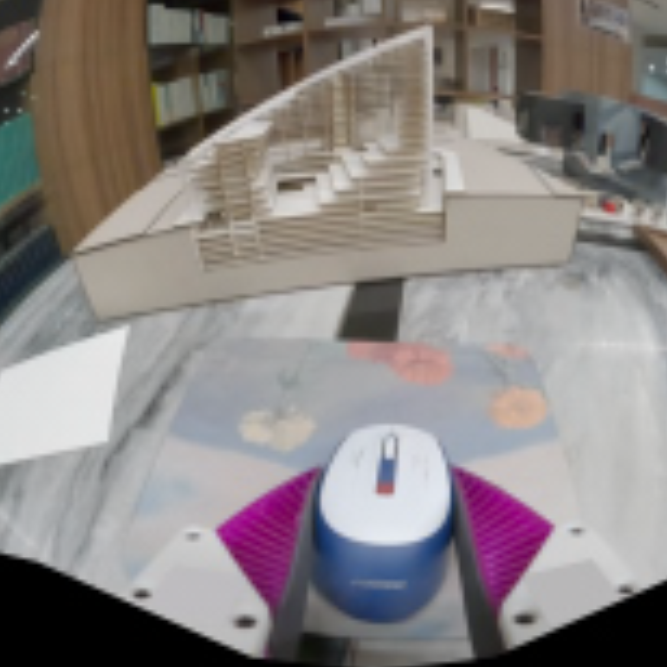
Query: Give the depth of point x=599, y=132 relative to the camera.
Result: 442 mm
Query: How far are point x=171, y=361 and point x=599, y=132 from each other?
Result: 690 mm
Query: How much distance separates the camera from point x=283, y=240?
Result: 338 mm
